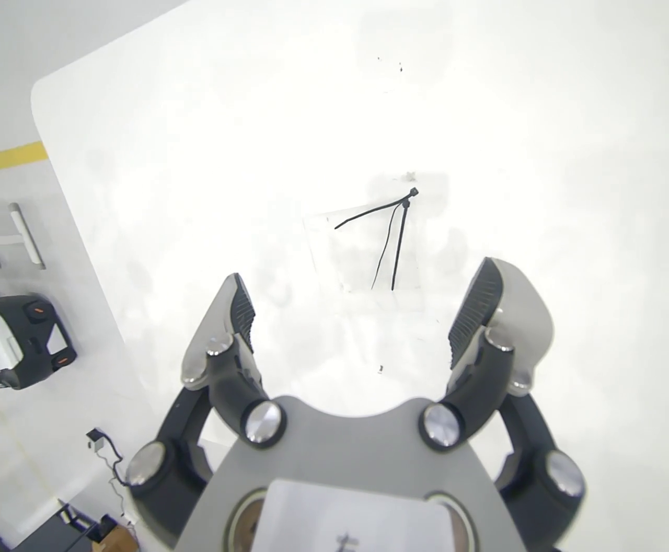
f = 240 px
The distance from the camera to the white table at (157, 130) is 273 millimetres.
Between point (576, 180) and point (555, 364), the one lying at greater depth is point (555, 364).
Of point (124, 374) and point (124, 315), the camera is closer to point (124, 315).
